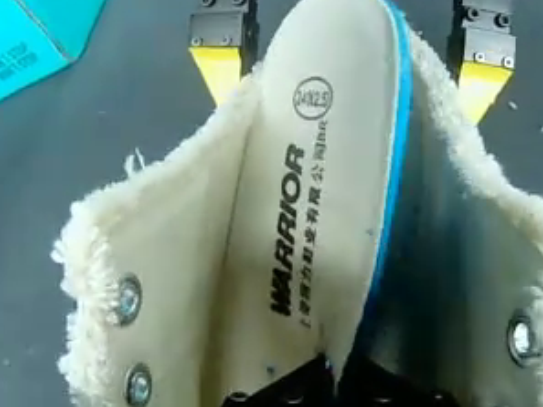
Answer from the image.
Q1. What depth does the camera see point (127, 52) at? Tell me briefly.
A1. Looks like 23.0 cm.

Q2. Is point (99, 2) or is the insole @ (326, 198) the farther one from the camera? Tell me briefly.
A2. Point (99, 2), it's more distant.

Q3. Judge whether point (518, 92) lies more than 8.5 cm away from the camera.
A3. yep

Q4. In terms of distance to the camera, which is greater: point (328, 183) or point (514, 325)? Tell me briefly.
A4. It would be point (328, 183).

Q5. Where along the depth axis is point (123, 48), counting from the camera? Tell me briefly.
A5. Its depth is about 23.3 cm.

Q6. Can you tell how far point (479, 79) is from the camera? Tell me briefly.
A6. I'd say 11.8 cm.

